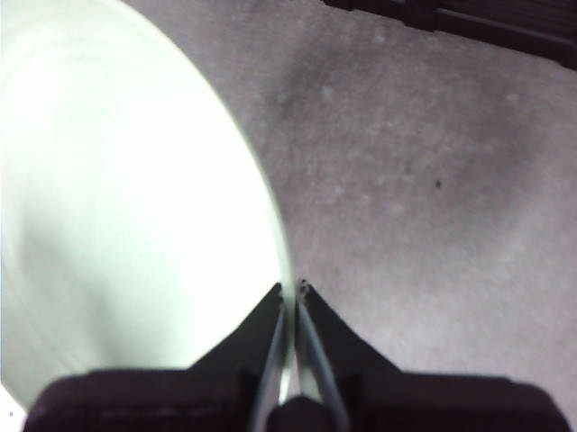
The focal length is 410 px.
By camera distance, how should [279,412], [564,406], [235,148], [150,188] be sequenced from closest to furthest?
1. [279,412]
2. [235,148]
3. [150,188]
4. [564,406]

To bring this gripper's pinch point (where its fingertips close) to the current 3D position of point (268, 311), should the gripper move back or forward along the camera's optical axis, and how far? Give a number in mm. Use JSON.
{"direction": "back", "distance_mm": 28}

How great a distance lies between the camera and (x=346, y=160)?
0.329m

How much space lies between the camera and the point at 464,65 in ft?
0.976

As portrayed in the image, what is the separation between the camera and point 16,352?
0.201m

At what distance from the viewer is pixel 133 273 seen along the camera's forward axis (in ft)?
0.626

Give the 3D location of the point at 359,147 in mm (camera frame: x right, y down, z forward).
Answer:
(51, -54, 325)

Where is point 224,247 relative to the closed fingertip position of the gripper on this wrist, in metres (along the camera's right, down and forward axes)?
(-0.028, -0.013, 0.029)

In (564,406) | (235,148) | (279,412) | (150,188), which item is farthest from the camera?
(564,406)

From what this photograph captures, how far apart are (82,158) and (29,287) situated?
0.079 meters

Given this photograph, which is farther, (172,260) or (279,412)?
(172,260)

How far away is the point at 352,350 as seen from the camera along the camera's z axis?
0.289 ft

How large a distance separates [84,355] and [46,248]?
0.057 metres

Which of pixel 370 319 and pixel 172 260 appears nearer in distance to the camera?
pixel 172 260

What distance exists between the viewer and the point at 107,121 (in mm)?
174

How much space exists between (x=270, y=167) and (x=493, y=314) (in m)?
0.207

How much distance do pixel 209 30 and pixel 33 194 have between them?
240mm

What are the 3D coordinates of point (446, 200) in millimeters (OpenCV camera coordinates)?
(112, -11, 302)

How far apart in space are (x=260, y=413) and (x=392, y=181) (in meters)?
0.260

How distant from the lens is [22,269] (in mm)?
211

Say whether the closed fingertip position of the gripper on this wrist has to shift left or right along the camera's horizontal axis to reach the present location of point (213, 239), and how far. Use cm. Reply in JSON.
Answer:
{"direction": "left", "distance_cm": 3.3}

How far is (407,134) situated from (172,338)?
0.733 feet

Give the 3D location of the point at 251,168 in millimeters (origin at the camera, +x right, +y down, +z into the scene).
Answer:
(-15, -15, 136)

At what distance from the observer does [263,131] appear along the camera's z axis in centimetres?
35.4

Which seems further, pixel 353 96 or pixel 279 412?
pixel 353 96

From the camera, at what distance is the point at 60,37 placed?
161mm

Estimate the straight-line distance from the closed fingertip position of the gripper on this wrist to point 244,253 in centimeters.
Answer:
3.3
